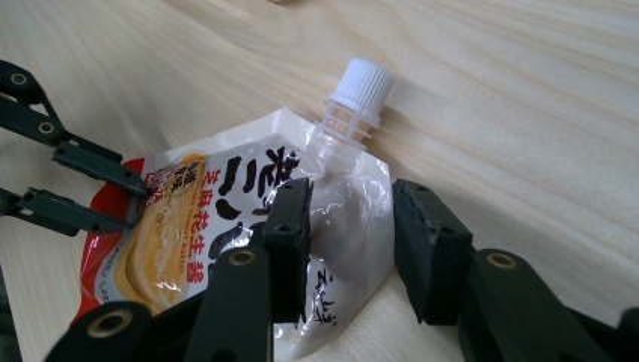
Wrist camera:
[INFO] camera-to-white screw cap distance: 109 millimetres
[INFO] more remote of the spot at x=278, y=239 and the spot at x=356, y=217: The spot at x=356, y=217
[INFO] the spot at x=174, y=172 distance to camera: 155 millimetres
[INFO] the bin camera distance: Not in view
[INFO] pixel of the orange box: No orange box in this image
